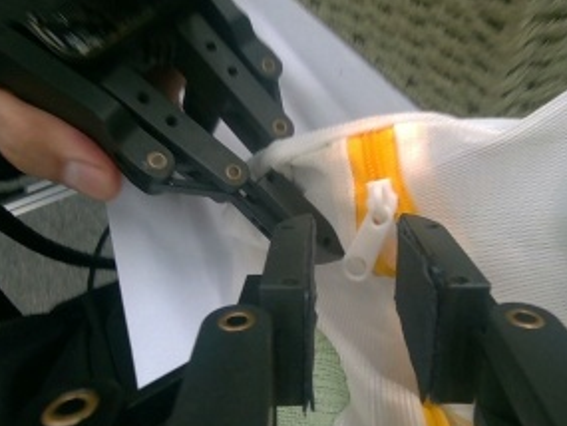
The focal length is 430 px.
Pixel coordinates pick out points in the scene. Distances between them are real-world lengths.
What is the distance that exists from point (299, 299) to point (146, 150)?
0.272 ft

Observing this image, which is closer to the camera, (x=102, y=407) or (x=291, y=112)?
(x=102, y=407)

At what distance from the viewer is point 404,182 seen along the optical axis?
0.117m

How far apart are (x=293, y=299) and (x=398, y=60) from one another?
0.654 ft

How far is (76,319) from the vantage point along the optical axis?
29.6 centimetres

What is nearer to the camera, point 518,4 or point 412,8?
point 518,4

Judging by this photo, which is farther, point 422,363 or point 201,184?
point 201,184

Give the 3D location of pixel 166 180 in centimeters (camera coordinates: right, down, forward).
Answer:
(-3.5, -1.0, 13.5)

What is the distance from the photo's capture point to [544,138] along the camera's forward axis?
0.093 metres

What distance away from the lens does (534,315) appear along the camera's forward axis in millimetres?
64

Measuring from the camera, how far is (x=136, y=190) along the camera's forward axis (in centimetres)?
23.7

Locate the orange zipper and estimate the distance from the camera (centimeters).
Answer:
(378, 154), 11.9 centimeters

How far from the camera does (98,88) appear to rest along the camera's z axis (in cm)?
12.8

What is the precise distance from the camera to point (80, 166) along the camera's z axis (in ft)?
0.443

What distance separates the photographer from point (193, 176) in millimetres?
142

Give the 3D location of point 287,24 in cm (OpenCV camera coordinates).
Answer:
(0.3, -13.3, 31.0)

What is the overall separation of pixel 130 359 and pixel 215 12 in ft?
0.660
